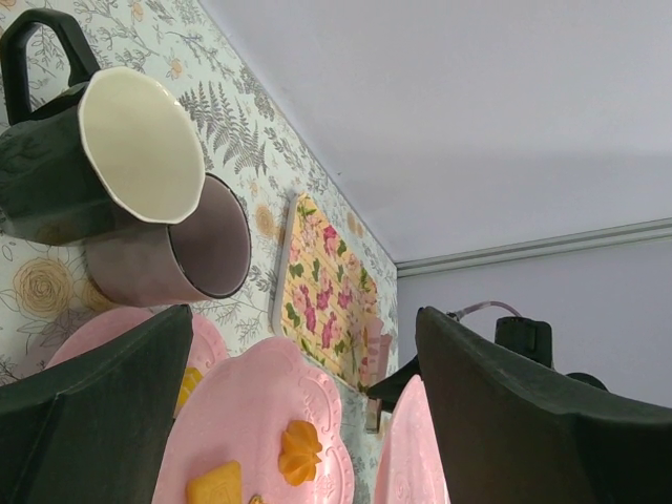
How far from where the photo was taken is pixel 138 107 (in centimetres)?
24.9

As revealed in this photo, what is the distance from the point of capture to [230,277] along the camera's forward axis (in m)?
0.332

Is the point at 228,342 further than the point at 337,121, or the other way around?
the point at 337,121

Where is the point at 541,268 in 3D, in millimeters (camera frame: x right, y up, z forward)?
(422, -34, 952)

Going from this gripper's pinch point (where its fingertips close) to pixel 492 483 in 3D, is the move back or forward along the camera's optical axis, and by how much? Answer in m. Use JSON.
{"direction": "back", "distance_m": 0.058}

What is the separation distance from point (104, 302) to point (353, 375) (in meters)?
0.450

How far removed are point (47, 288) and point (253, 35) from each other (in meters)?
0.408

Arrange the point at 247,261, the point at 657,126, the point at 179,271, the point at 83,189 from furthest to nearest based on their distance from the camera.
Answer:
the point at 657,126
the point at 247,261
the point at 179,271
the point at 83,189

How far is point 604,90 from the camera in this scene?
0.626m

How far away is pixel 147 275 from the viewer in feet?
0.938

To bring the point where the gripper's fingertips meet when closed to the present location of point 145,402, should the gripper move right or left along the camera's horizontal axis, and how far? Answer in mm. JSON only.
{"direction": "left", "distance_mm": 35}

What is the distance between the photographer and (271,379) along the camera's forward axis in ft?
0.948

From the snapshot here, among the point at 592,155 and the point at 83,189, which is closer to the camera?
the point at 83,189

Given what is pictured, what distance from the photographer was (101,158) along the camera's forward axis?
0.274m

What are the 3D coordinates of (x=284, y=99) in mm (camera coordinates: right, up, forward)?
(-75, 217, 640)

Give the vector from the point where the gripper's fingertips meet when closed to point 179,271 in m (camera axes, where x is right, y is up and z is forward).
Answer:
(-0.087, 0.008, 0.126)

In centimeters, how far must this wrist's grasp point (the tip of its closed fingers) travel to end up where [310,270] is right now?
46.8

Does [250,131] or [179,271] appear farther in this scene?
[250,131]

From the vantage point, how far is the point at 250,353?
26.5 centimetres

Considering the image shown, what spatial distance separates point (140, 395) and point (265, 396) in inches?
7.59

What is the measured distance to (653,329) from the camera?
0.822 meters

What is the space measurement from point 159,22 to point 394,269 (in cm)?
71.0

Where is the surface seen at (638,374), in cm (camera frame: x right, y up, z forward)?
(52.2, -21.2, 80.0)

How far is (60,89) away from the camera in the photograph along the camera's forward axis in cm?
31.2

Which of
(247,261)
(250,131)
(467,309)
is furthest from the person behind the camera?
(467,309)

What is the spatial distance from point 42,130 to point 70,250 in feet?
0.375

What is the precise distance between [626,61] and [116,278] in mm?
645
